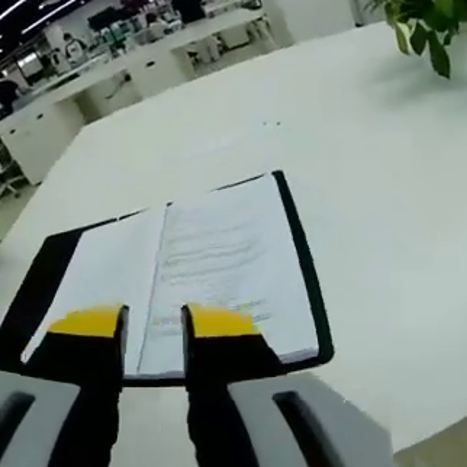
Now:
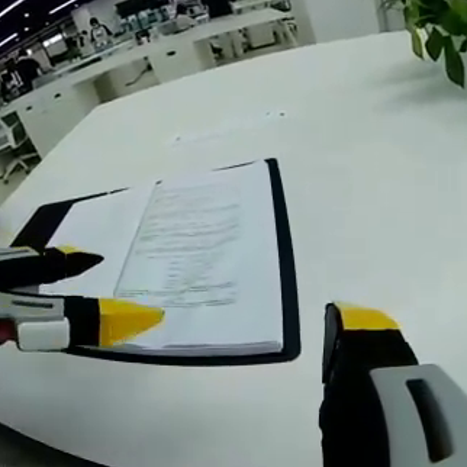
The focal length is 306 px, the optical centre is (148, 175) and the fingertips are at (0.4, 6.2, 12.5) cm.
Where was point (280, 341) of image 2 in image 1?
[316, 347]
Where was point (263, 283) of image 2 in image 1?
[291, 296]
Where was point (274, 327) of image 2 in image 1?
[309, 335]
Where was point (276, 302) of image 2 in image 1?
[306, 312]
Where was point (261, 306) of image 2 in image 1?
[293, 318]
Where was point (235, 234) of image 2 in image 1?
[256, 251]
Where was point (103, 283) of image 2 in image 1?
[135, 313]
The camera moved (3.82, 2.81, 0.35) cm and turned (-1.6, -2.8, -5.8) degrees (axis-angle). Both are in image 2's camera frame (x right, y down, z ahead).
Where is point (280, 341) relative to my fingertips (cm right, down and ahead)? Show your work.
In image 1: (316, 347)
Lens distortion: too large to triangulate
Estimated depth ≈ 20.9 cm
Right of the camera ≈ 10.9 cm
Down from the camera ≈ 13.7 cm
Offset = (right, down, depth) - fingertips = (10.9, 13.7, 20.9) - (0.4, 6.2, 12.5) = (10.5, 7.5, 8.4) cm
Between the fingers? no
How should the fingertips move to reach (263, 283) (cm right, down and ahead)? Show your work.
In image 1: (291, 296)
Lens distortion: too large to triangulate
Estimated depth ≈ 26.7 cm
Right of the camera ≈ 11.0 cm
Down from the camera ≈ 10.4 cm
Offset = (right, down, depth) - fingertips = (11.0, 10.4, 26.7) - (0.4, 6.2, 12.5) = (10.6, 4.2, 14.2) cm
Between the fingers? no
